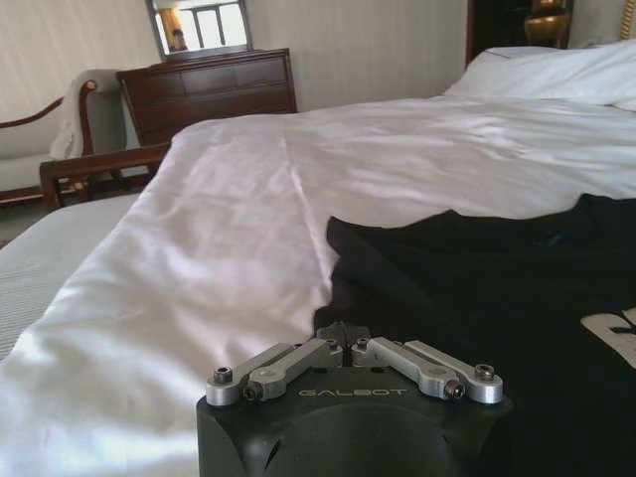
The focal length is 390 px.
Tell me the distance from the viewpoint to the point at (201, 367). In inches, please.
The depth is 10.2 in.
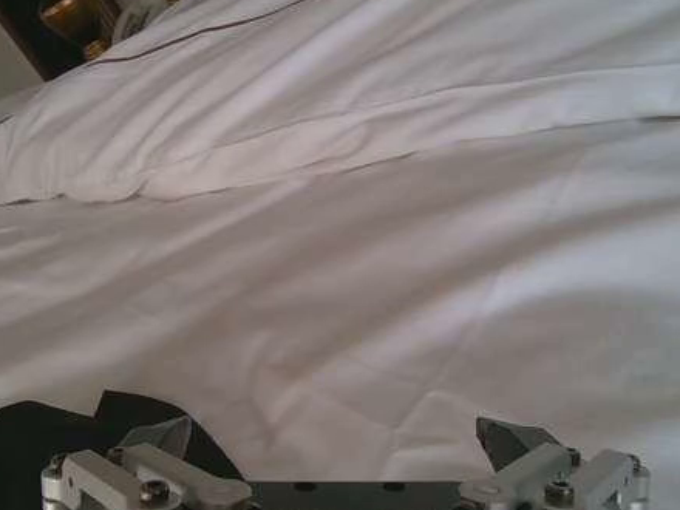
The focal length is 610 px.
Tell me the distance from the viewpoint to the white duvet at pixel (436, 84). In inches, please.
The depth is 17.4 in.
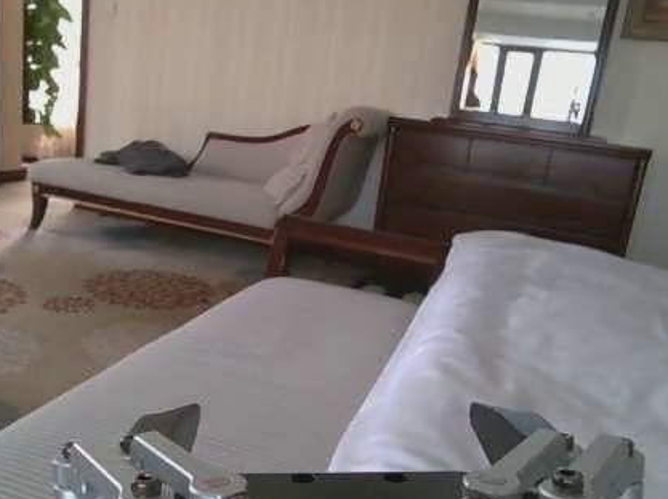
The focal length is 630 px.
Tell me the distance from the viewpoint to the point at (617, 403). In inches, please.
The depth is 26.9 in.
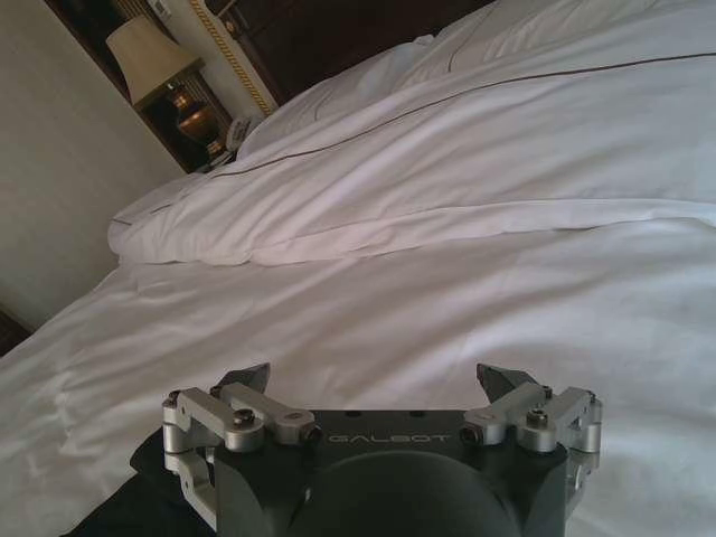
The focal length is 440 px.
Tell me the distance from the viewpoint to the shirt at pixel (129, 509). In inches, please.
The depth is 18.4 in.
